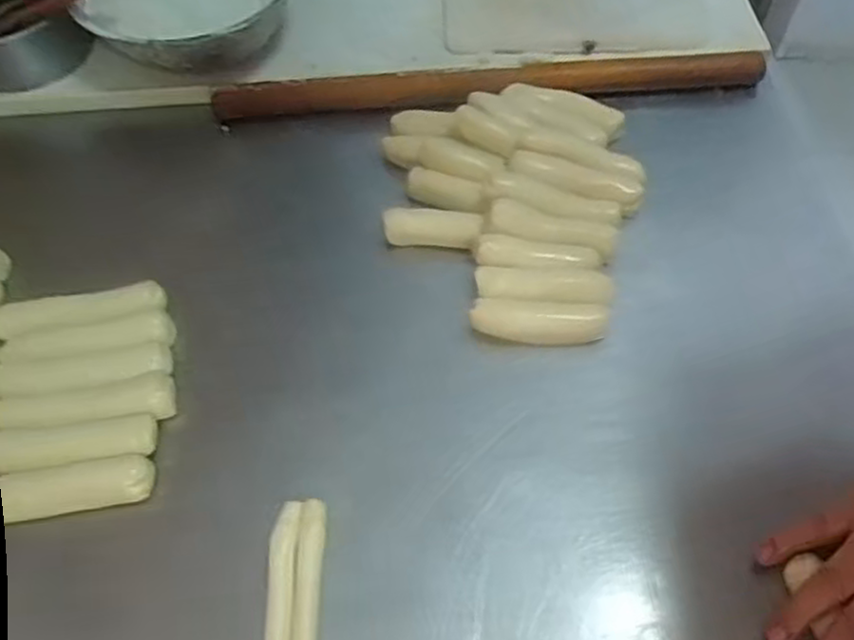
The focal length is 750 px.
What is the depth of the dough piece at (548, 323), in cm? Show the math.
Opposite edges: (469, 319), (607, 328)
Physical size ≈ 10.6 cm
Size in the image = √((607 - 469)² + (328 - 319)²) = 138 px
Depth = focal length × physical size / size in the image = 750 × 10.6 / 138 = 57.6 cm
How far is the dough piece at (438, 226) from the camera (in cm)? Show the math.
Opposite edges: (382, 227), (481, 230)
Physical size ≈ 8.2 cm
Size in the image = √((481 - 382)² + (230 - 227)²) = 99 px
Depth = focal length × physical size / size in the image = 750 × 8.2 / 99 = 62.1 cm
